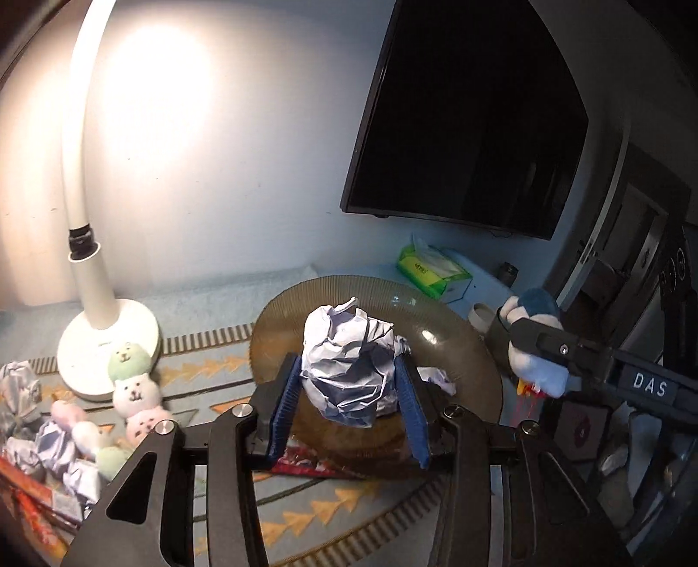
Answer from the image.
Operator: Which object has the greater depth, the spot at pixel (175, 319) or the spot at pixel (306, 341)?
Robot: the spot at pixel (175, 319)
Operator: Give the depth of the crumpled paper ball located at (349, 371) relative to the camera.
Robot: 10.4 cm
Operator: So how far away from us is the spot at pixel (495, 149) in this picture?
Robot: 35.6 cm
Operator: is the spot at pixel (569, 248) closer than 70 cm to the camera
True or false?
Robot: false
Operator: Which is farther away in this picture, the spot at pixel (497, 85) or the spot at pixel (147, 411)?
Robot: the spot at pixel (497, 85)
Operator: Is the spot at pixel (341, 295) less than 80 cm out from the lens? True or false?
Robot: true
